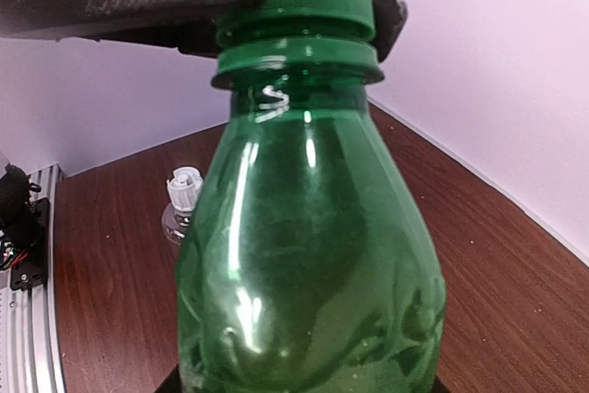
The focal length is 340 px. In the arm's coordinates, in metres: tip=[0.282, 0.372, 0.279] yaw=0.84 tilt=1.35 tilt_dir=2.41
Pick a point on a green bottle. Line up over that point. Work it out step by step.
Green bottle: at (305, 259)
Where the gripper would land: (300, 348)
Gap right in the picture: about 0.002 m
Gap up in the picture: about -0.006 m (as if seen from straight overhead; perspective puts the point's pixel above the landing spot)
Picture right, in the arm's axes = (cos(yaw), sin(yaw)) = (cos(0.84), sin(0.84)) = (0.667, 0.745)
Picture up, in the arm's axes = (-sin(yaw), cos(yaw)) = (-0.745, 0.667)
Move = gap right * picture right + gap up * picture up = 0.002 * (0.667, 0.745) + (-0.006) * (-0.745, 0.667) = (0.006, -0.003) m
Target = tip + move = (0.282, 0.372) + (0.006, -0.003) = (0.288, 0.369) m
Distance to move = sqrt(0.006^2 + (-0.003)^2) = 0.007 m
Lined up already (within 0.02 m)? 0.007 < 0.02, so yes
